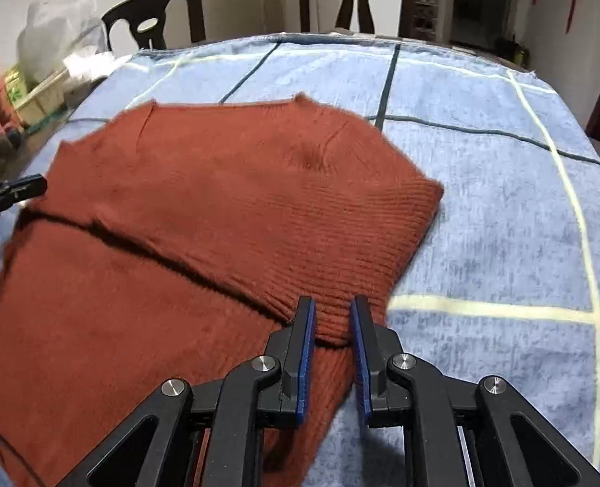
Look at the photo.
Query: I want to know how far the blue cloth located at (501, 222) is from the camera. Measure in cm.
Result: Somewhere near 14.5 cm.
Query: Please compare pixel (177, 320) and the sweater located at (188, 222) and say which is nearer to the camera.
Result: Pixel (177, 320) is nearer the lens.
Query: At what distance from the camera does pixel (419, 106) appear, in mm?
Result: About 227 mm from the camera.
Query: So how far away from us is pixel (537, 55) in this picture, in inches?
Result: The depth is 62.4 in.
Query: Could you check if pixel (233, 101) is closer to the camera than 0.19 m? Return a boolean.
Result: False
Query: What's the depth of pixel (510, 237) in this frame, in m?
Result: Looks like 0.139 m.
